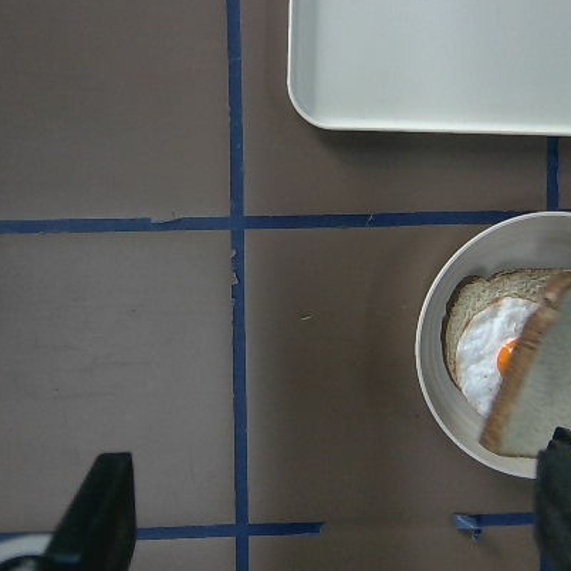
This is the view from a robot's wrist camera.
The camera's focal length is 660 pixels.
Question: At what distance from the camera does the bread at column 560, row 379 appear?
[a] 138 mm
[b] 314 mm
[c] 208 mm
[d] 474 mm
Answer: d

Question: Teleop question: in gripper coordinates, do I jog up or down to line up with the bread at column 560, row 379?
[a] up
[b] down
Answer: b

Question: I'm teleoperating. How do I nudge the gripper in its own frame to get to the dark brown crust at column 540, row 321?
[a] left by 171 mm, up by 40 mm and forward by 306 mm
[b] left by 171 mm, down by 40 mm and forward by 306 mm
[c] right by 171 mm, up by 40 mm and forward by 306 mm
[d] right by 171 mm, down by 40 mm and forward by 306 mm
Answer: d

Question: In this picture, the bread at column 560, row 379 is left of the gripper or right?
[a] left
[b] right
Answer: b

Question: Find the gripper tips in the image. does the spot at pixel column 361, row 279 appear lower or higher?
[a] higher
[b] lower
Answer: a

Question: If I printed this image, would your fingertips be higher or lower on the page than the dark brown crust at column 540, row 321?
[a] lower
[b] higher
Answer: a

